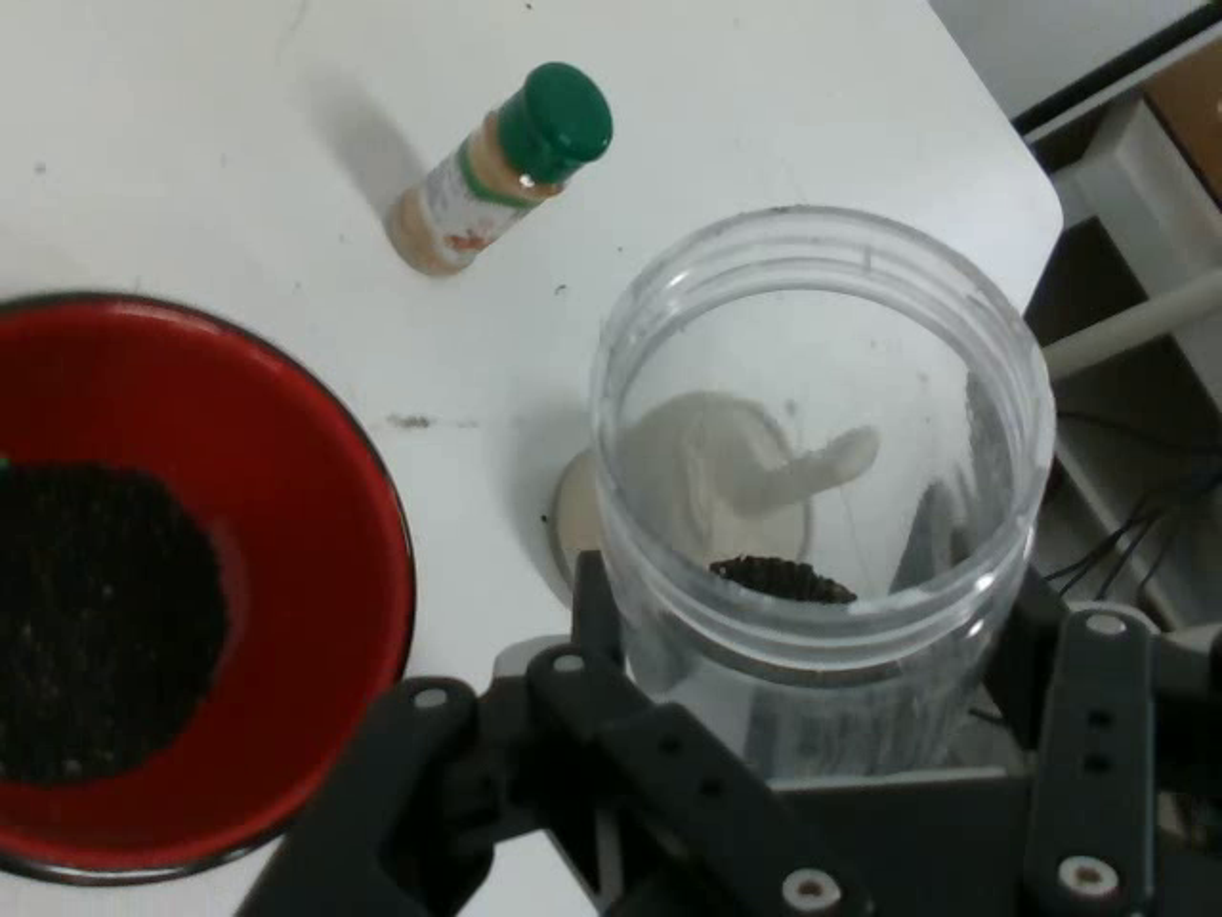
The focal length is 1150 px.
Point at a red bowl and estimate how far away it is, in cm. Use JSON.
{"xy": [285, 574], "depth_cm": 35.8}
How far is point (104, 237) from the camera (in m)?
0.379
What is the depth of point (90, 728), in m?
0.316
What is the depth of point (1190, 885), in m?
0.100
